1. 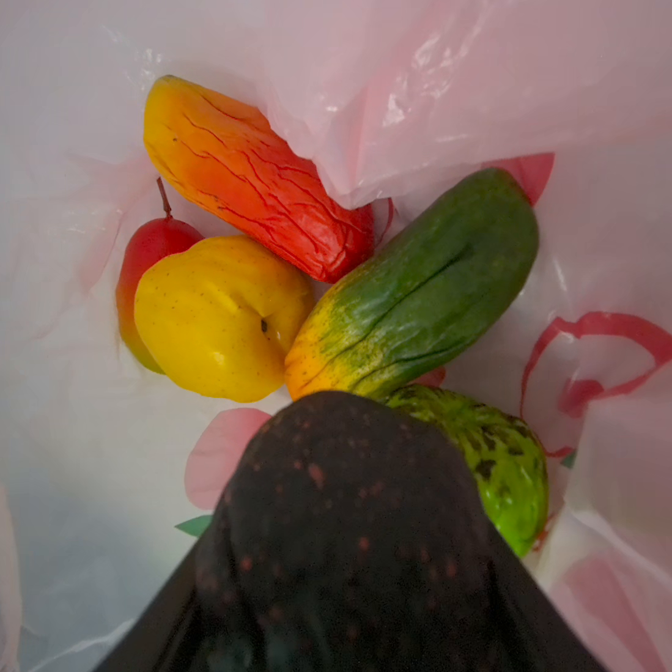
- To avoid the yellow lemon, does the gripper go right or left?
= right
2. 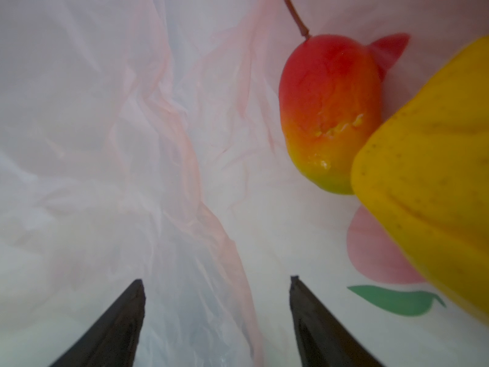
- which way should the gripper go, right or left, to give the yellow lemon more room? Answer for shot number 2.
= left
